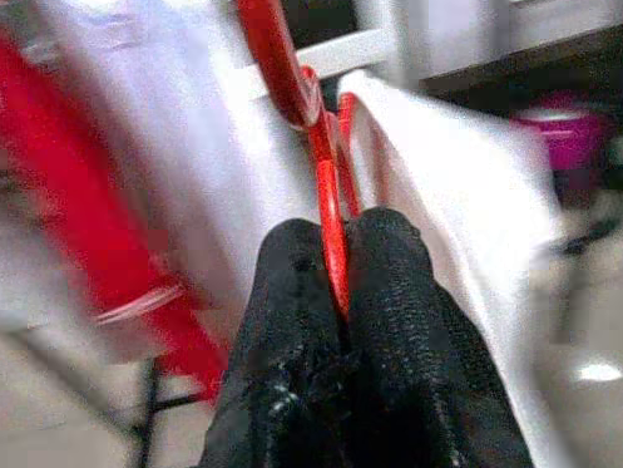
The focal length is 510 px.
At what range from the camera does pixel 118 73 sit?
1.201ft

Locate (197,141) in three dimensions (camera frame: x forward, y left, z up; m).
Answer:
(0.383, 0.085, 0.070)

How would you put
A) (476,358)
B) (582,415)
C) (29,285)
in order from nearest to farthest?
(476,358), (29,285), (582,415)

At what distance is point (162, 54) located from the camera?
0.34 m

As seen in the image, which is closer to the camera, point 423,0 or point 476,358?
point 476,358

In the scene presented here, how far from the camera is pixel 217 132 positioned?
1.220 ft

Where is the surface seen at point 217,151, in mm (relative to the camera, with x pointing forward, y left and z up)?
(382, 70, 62)

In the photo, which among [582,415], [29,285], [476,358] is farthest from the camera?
[582,415]

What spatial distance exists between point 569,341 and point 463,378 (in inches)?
36.93

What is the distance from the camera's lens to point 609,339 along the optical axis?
2.850 ft

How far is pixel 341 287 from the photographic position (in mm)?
74

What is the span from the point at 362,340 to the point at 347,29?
92.7 cm

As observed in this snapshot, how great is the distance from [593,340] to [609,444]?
160 mm

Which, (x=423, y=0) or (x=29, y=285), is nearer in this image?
(x=29, y=285)

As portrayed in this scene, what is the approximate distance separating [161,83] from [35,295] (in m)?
0.26

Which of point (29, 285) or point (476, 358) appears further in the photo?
point (29, 285)

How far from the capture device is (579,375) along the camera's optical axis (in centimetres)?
85.1

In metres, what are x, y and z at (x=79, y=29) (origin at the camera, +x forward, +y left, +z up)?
(0.355, 0.164, 0.145)

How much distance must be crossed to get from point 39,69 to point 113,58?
0.180 ft

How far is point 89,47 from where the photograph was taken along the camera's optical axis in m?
0.36

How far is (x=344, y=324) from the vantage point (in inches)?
2.81

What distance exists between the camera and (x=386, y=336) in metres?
0.06
